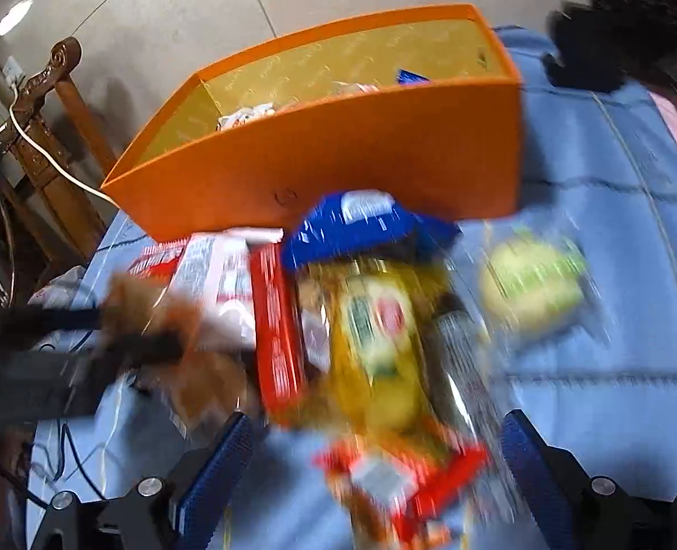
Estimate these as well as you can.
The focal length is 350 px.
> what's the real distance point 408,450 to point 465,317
About 0.088 m
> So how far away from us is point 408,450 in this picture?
About 0.141 m
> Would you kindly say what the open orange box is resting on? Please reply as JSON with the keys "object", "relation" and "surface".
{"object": "open orange box", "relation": "on", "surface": "blue cloth"}
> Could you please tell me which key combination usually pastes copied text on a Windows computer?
Ctrl + V
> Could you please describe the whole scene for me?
An open orange box sits on a blue cloth, with a pile of colourful wrapped packets in front of it. Dark gripper parts reach in along the lower edge, and another dark, blurred gripper at the left seems to be holding a packet. A carved wooden chair and a tiled floor can be seen in the background.
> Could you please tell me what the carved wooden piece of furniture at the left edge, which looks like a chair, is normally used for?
A chair is normally used for sitting on.
